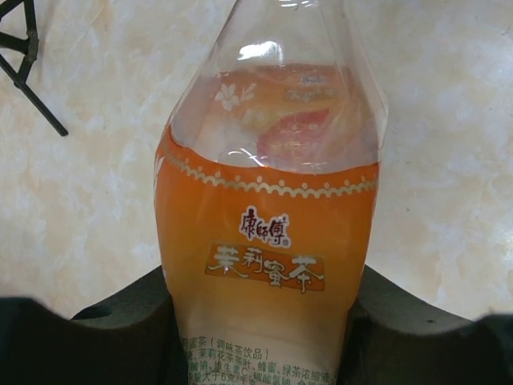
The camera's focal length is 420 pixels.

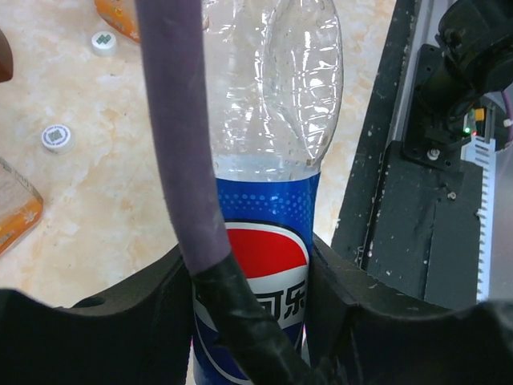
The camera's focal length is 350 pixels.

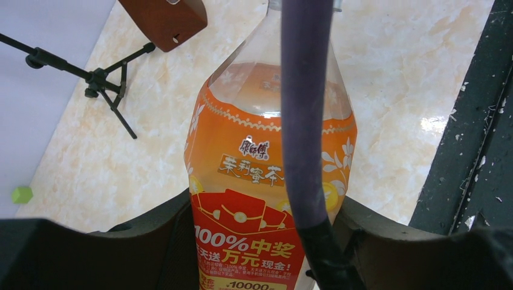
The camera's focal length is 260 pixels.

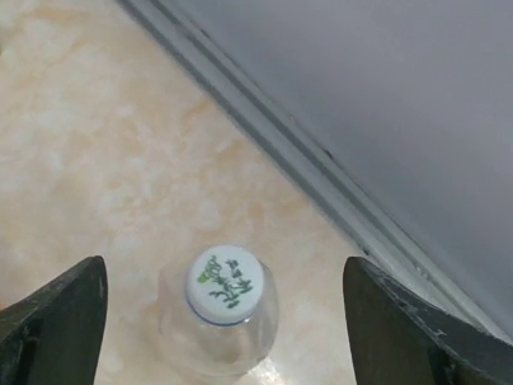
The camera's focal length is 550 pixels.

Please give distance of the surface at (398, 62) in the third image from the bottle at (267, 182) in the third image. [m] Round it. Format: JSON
{"answer_m": 0.32}
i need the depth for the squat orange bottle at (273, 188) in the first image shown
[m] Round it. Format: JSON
{"answer_m": 0.08}
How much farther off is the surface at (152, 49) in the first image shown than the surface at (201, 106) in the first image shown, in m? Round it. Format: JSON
{"answer_m": 0.30}
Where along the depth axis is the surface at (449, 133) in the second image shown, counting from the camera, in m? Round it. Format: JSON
{"answer_m": 0.42}
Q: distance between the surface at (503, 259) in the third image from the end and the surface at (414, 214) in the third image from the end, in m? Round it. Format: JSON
{"answer_m": 0.10}
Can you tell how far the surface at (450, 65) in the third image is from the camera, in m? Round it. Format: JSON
{"answer_m": 0.30}
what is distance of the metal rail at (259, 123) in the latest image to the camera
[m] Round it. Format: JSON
{"answer_m": 0.52}
